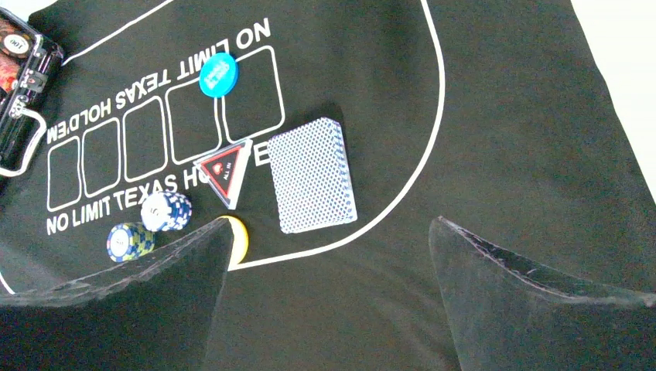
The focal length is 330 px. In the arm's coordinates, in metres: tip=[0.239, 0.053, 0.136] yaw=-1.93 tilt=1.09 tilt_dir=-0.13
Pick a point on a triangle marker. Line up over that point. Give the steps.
Triangle marker: at (225, 172)
Spot straight below the gripper: (397, 231)
Offset right in the picture ≈ -0.168 m
Offset up in the picture ≈ 0.062 m
Picture right, in the arm's axes = (cos(yaw), sin(yaw)) = (cos(-1.93), sin(-1.93)) = (-0.352, -0.936)
Picture up, in the arm's axes = (-sin(yaw), cos(yaw)) = (0.936, -0.352)
Move = offset right · picture right + offset up · picture up = -0.168 · (-0.352, -0.936) + 0.062 · (0.936, -0.352) = (0.117, 0.135) m
New position = tip + move = (0.239, 0.053) + (0.117, 0.135) = (0.356, 0.188) m
Distance to move = √(0.117² + 0.135²) = 0.179 m
Lined up already (within 0.02 m)? 0.179 ≥ 0.02, so no
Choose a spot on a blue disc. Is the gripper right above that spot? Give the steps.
Blue disc: at (218, 75)
Spot straight below the gripper: (397, 231)
Offset right in the picture ≈ -0.185 m
Offset up in the picture ≈ 0.171 m
Picture right, in the arm's axes = (cos(yaw), sin(yaw)) = (cos(-1.93), sin(-1.93)) = (-0.352, -0.936)
Picture up, in the arm's axes = (-sin(yaw), cos(yaw)) = (0.936, -0.352)
Move = offset right · picture right + offset up · picture up = -0.185 · (-0.352, -0.936) + 0.171 · (0.936, -0.352) = (0.225, 0.113) m
New position = tip + move = (0.239, 0.053) + (0.225, 0.113) = (0.464, 0.166) m
Distance to move = √(0.225² + 0.113²) = 0.252 m
Lined up (within 0.02 m)? 0.252 ≥ 0.02, so no
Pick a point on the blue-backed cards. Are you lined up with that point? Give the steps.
Blue-backed cards: at (312, 176)
Spot straight below the gripper: (397, 231)
Offset right in the picture ≈ -0.066 m
Offset up in the picture ≈ 0.048 m
Picture right, in the arm's axes = (cos(yaw), sin(yaw)) = (cos(-1.93), sin(-1.93)) = (-0.352, -0.936)
Picture up, in the arm's axes = (-sin(yaw), cos(yaw)) = (0.936, -0.352)
Move = offset right · picture right + offset up · picture up = -0.066 · (-0.352, -0.936) + 0.048 · (0.936, -0.352) = (0.068, 0.045) m
New position = tip + move = (0.239, 0.053) + (0.068, 0.045) = (0.307, 0.098) m
Distance to move = √(0.068² + 0.045²) = 0.082 m
Lined up (within 0.02 m)? 0.082 ≥ 0.02, so no
